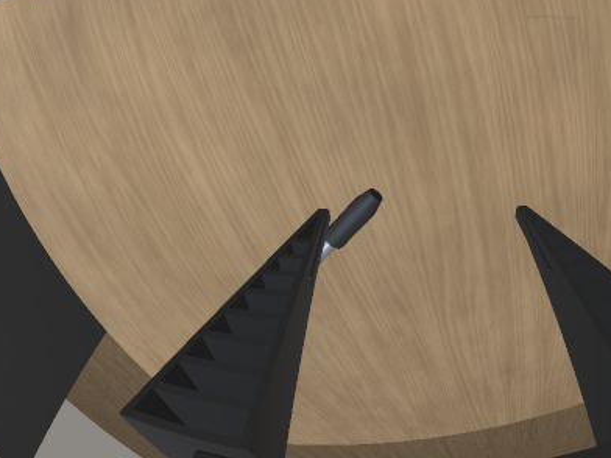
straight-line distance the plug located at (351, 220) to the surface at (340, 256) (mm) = 29
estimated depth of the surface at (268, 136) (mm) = 140
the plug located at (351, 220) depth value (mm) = 143
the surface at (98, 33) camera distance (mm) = 130
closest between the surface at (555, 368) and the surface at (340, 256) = surface at (340, 256)
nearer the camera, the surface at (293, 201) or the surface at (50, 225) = surface at (293, 201)
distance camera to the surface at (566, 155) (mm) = 117
